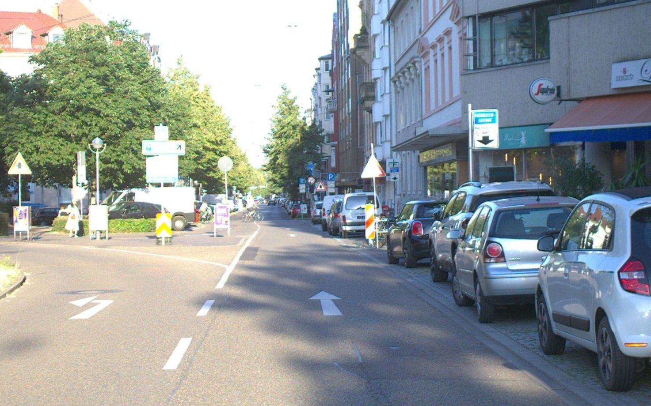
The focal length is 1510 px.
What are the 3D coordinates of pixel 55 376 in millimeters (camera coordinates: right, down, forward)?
(-2405, 1531, 13401)

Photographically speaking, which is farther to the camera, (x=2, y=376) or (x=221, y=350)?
(x=221, y=350)

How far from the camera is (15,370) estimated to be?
13924 millimetres

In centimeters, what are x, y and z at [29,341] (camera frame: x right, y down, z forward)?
(-333, 155, 1698)

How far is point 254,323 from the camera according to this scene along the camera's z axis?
18932 mm

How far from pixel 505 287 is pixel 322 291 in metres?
7.96

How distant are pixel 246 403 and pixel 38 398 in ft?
5.38

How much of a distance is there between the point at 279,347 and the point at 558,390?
4144mm

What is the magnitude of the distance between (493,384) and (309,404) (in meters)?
1.99

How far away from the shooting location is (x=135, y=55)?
79.2 metres

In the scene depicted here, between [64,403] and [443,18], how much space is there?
56647mm

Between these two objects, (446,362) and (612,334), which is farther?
(446,362)

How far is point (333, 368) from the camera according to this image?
46.3 feet

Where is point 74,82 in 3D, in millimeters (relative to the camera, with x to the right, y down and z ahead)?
(-11890, -5665, 71478)

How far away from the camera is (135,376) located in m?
13.4

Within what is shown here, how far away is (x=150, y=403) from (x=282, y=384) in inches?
59.8

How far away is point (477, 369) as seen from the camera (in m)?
13.9

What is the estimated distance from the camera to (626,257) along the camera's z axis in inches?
470

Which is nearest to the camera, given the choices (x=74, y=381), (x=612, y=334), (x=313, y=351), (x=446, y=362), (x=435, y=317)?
(x=612, y=334)

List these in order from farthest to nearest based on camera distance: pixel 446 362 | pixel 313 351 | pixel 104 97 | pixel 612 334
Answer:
pixel 104 97
pixel 313 351
pixel 446 362
pixel 612 334

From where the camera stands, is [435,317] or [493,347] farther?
[435,317]

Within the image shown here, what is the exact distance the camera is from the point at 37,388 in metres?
12.6

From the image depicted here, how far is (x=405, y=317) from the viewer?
19.8 metres
